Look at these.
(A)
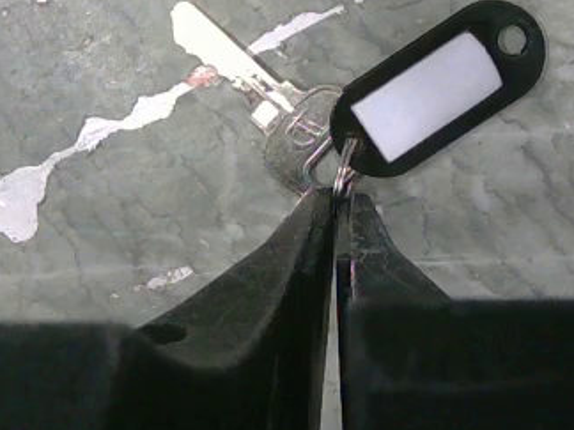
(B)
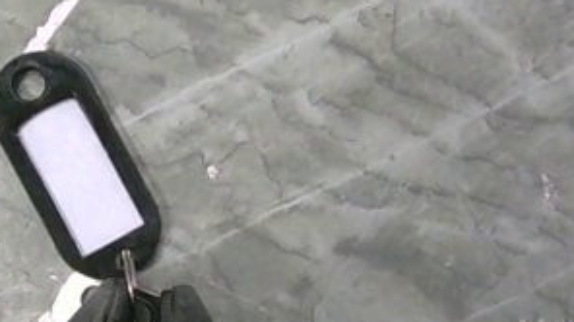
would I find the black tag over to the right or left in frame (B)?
Left.
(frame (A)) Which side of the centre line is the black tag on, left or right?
Right.
